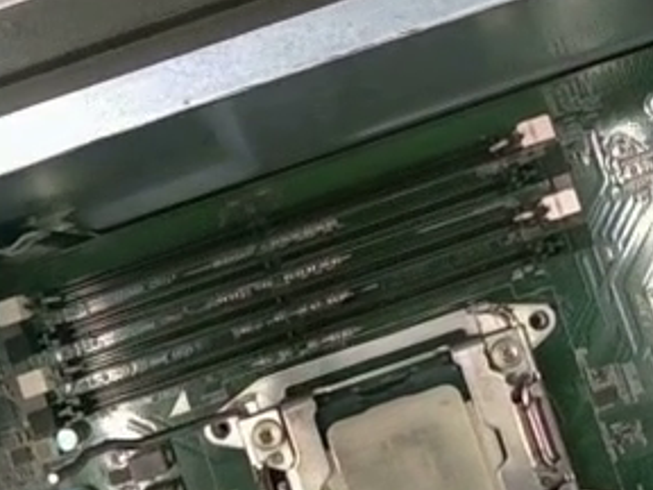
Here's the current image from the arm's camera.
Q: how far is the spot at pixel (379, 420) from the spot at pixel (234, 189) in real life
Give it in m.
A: About 0.075 metres
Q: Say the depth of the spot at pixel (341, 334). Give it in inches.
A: About 9.9 inches
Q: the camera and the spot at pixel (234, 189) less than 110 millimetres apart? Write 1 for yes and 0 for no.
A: 0
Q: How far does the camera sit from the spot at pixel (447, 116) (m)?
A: About 0.252 metres
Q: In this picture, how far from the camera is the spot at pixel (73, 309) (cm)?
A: About 25.0 centimetres
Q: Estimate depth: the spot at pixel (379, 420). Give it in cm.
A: About 24.4 centimetres
